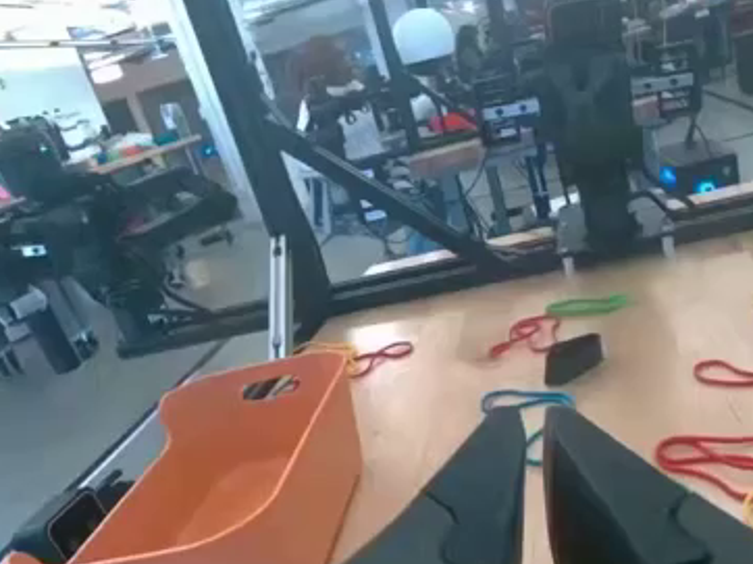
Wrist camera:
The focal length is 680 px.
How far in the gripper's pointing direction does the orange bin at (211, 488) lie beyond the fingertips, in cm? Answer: 31.1 centimeters.
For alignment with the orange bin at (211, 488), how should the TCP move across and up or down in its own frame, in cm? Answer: Left 19.5 centimeters / down 21.1 centimeters.
